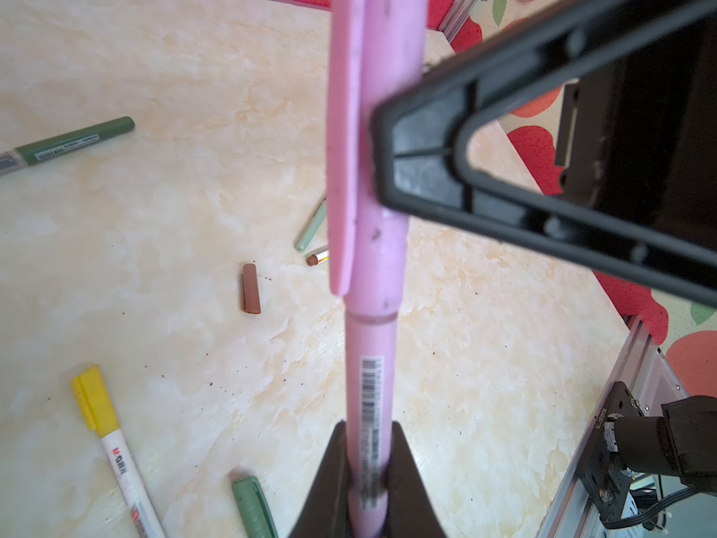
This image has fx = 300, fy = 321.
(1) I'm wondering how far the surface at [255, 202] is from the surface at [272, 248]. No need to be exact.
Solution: 5 cm.
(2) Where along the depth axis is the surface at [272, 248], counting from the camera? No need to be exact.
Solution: 29 cm.
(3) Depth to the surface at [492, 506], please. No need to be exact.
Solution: 30 cm.
